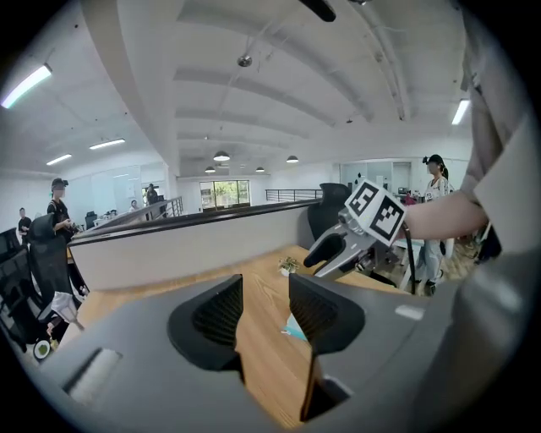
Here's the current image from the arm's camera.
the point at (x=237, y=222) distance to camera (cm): 63
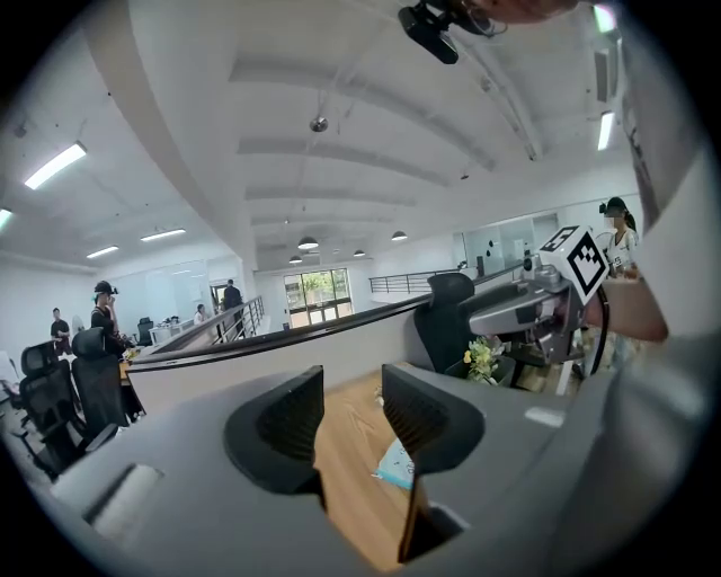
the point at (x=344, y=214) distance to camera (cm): 575
